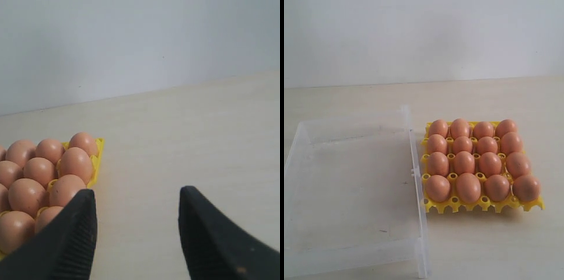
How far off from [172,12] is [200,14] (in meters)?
0.060

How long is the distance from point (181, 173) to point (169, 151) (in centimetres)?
6.2

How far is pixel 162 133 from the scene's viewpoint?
53.3 centimetres

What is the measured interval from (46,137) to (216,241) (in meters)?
0.550

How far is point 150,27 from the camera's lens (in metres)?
0.616

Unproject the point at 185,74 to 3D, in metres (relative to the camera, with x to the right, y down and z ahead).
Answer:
(0.110, -0.156, 0.687)

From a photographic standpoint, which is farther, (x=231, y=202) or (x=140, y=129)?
(x=140, y=129)

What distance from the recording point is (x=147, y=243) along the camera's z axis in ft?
1.106

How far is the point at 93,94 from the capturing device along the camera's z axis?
70.1cm

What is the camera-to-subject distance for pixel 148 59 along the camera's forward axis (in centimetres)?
65.8

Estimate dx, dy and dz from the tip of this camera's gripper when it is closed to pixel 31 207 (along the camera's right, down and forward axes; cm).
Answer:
(-12.4, 4.8, 21.2)

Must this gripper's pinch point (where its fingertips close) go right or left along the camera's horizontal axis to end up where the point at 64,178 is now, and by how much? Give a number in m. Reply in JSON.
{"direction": "left", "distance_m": 0.086}

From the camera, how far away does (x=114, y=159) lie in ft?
1.591

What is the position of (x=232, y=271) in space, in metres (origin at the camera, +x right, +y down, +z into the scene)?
(0.020, 0.028, 0.064)

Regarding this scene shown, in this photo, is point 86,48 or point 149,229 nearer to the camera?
point 149,229

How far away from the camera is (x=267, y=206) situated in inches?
14.03

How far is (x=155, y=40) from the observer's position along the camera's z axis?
634mm

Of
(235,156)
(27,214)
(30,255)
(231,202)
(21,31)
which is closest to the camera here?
(30,255)

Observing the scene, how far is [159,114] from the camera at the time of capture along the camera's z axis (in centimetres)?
59.6

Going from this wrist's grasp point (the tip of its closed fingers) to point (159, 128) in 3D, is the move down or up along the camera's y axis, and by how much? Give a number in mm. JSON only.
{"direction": "up", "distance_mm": 51}

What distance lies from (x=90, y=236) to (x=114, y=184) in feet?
1.077

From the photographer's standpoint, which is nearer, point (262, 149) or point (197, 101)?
point (262, 149)

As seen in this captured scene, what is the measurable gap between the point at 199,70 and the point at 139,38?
16.4 cm

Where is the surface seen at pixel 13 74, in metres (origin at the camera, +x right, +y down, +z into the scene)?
(-0.294, -0.152, 0.658)

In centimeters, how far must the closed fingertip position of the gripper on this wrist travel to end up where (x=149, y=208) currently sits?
26.8

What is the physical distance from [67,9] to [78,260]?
59.6cm

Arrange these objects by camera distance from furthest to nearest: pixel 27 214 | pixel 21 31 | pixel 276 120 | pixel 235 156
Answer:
pixel 21 31 > pixel 276 120 > pixel 235 156 > pixel 27 214
